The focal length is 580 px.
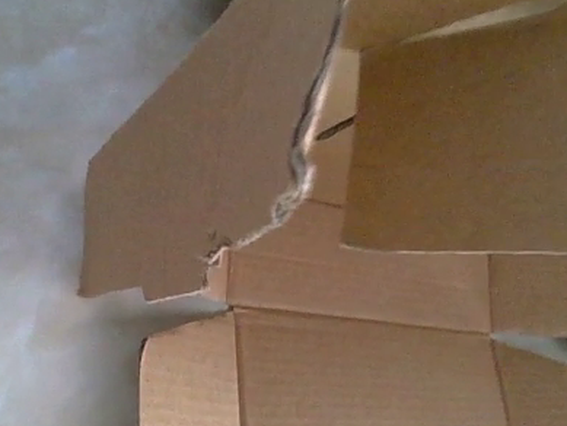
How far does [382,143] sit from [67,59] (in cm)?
14.8

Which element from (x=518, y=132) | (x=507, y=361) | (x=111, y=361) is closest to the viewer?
(x=518, y=132)

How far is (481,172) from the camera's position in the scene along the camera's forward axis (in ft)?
0.36

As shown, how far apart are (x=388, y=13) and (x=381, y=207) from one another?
0.04 metres

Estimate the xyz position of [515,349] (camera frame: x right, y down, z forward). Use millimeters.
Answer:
(116, 69, 294)

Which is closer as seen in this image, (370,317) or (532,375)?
(370,317)

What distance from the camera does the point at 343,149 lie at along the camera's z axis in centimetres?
28.5

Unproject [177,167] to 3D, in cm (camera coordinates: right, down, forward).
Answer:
(-2.2, -0.9, 11.9)

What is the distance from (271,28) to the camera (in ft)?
0.29

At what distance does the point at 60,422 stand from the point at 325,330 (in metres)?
0.11

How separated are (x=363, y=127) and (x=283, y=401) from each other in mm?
120

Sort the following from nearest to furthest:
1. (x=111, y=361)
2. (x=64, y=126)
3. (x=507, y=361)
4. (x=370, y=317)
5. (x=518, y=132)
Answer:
(x=518, y=132) → (x=111, y=361) → (x=64, y=126) → (x=370, y=317) → (x=507, y=361)

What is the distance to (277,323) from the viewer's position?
0.22 meters

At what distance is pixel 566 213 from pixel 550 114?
0.02 meters

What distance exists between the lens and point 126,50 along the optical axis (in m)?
0.24

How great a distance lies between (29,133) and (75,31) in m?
0.05

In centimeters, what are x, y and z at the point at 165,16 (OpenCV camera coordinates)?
(-5.3, -8.7, 25.9)

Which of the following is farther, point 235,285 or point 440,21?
point 235,285

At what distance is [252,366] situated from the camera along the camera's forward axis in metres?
0.21

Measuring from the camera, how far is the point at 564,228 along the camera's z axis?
10.1 cm

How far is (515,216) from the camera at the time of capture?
106 millimetres

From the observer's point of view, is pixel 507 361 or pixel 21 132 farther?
pixel 507 361

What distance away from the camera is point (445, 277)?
287 millimetres
